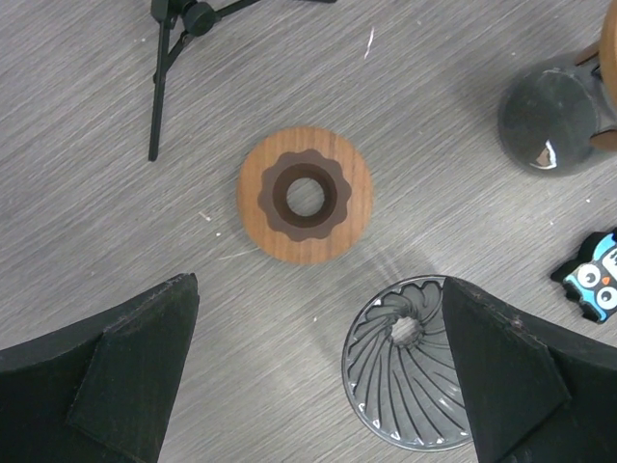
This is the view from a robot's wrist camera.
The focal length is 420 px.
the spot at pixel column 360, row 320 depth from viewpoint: 25.0 cm
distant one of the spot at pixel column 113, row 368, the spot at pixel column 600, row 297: the spot at pixel column 600, row 297
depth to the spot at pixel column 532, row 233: 32.6 cm
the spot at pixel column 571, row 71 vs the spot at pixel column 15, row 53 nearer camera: the spot at pixel column 571, row 71
